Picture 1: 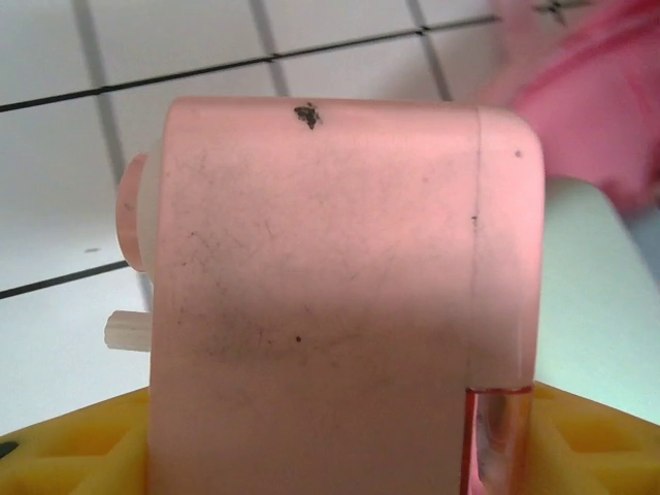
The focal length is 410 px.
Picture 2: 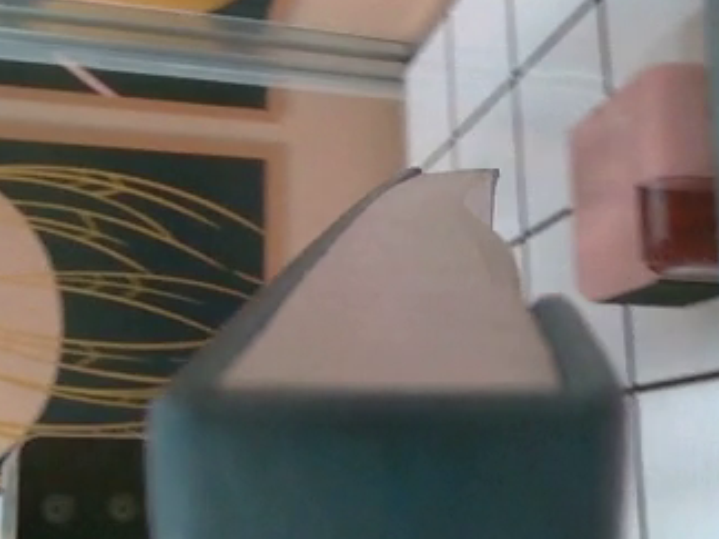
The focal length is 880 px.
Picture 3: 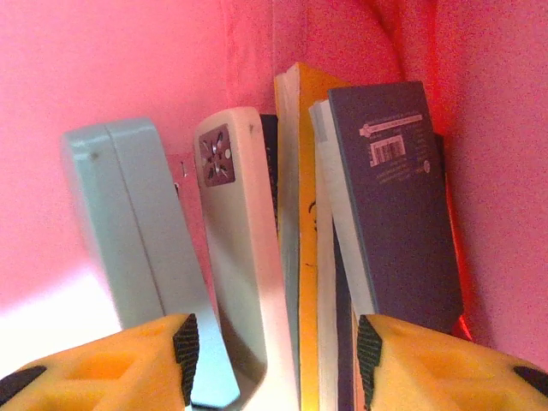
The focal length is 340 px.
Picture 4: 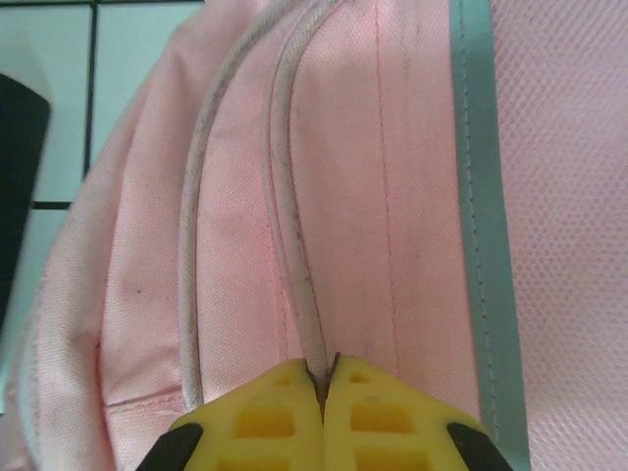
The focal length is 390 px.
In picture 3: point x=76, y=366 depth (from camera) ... 65 millimetres.
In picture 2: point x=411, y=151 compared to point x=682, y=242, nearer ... Point x=682, y=242.
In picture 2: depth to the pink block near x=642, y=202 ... 304 millimetres.
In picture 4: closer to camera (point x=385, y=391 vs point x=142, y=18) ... Point x=385, y=391.
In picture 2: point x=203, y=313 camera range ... 719 millimetres.
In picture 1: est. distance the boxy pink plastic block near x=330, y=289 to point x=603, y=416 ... 48 millimetres.
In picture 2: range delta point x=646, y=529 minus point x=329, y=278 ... 307 millimetres.
